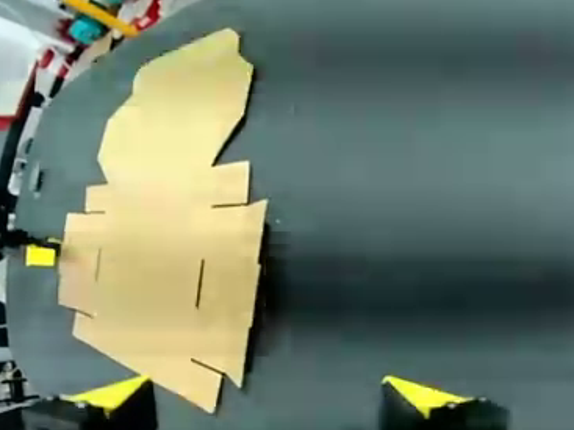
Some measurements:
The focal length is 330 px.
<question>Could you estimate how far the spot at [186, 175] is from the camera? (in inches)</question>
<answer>Around 12.6 inches.</answer>
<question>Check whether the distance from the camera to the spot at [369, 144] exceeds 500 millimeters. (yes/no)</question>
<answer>no</answer>
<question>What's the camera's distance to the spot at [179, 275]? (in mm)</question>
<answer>The depth is 297 millimeters.</answer>
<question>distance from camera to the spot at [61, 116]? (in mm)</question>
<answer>I'd estimate 588 millimeters.</answer>
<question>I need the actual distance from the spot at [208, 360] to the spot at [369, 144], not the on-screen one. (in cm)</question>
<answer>I get 22.2 centimeters.</answer>
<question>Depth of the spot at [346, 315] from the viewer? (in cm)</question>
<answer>The depth is 21.6 centimeters.</answer>
